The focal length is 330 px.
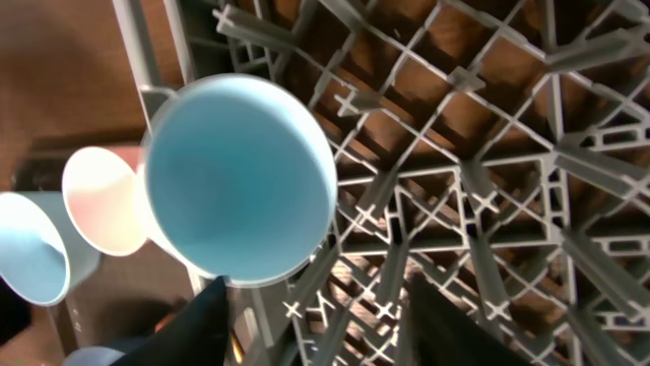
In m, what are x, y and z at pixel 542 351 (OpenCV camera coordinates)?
(0.144, 0.111, 0.212)

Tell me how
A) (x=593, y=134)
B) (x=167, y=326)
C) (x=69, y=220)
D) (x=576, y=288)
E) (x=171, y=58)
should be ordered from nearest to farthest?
(x=167, y=326) < (x=593, y=134) < (x=576, y=288) < (x=171, y=58) < (x=69, y=220)

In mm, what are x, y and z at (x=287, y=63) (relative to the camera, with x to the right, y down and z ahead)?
(-25, -88, 245)

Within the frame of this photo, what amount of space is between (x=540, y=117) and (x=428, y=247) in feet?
0.357

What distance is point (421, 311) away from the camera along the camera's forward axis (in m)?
0.084

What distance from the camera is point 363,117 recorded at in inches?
8.88

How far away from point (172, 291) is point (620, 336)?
1.192ft

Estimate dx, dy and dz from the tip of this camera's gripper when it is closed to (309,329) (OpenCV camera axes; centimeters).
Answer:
(-1.1, 9.8, 19.9)

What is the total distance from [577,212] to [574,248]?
0.105 feet

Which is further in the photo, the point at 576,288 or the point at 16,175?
the point at 16,175

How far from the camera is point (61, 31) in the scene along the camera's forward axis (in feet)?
1.022

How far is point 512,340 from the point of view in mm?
222

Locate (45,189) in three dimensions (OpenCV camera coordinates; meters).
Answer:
(-0.310, 0.009, 0.365)

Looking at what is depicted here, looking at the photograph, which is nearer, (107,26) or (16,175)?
(107,26)

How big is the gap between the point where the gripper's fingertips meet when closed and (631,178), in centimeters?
12.5

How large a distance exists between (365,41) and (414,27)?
0.110 feet

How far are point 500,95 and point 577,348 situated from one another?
17.1 centimetres

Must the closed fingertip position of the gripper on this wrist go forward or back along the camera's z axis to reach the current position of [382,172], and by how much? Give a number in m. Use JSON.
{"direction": "forward", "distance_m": 0.134}

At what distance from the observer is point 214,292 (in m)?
0.085

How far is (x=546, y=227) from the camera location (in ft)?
0.666

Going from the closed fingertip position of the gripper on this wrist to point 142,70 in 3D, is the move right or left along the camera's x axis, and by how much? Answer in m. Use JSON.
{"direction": "left", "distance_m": 0.095}

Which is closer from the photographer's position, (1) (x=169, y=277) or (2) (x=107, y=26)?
(2) (x=107, y=26)

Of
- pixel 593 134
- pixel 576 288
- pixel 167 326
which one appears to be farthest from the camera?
pixel 576 288

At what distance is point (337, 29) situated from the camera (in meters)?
0.230

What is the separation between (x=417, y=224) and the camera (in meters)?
0.232

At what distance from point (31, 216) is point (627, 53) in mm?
500

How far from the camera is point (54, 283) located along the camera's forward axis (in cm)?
35.4
